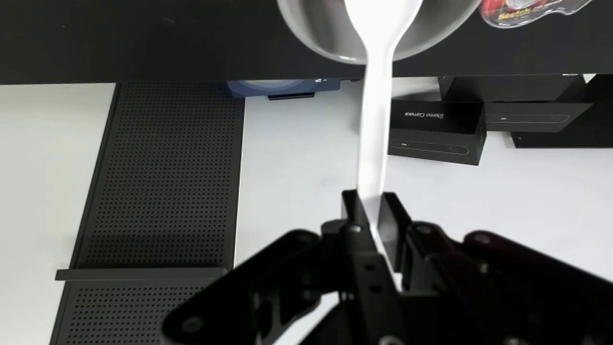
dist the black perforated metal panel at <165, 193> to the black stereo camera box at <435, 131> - 0.570 m
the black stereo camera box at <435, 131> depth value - 0.662 m
